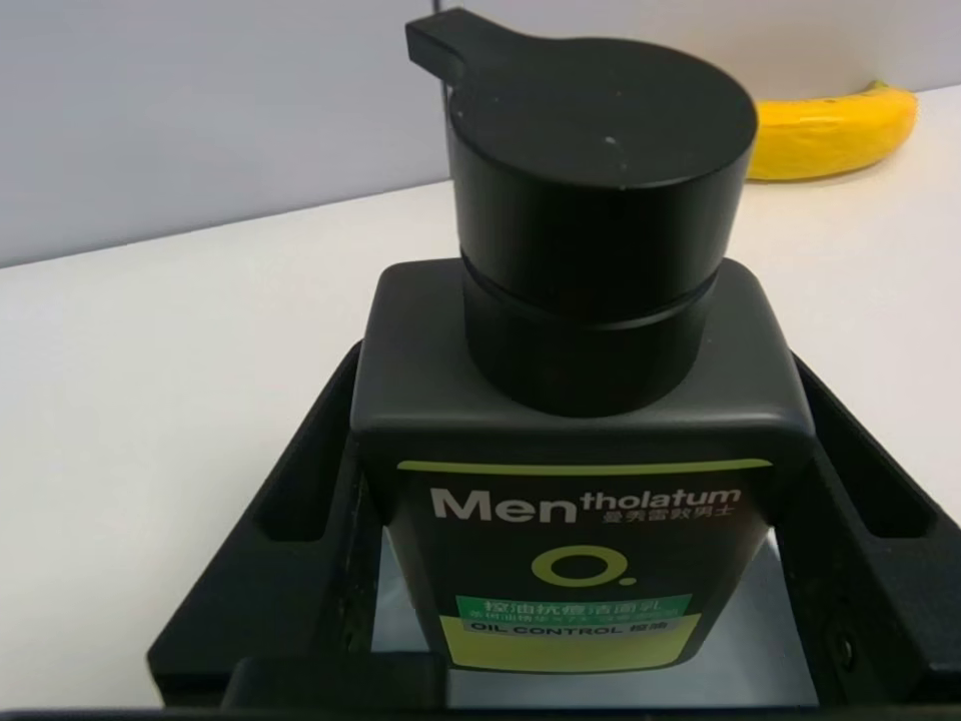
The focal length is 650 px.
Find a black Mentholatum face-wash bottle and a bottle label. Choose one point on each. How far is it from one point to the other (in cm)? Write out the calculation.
Black Mentholatum face-wash bottle: pixel (585, 427), depth ≈ 8.4 cm
Bottle label: pixel (580, 557), depth ≈ 10.4 cm
Offset in the image plane ≈ 2.3 cm
Depth offset = 10.4 - 8.4 = 2.0 cm
Total distance = √(offset in the image plane² + depth offset²) = √(2.3² + 2.0²) = 3.0 cm
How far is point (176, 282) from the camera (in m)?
0.32
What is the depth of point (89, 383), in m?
0.28
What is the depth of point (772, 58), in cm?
36.5
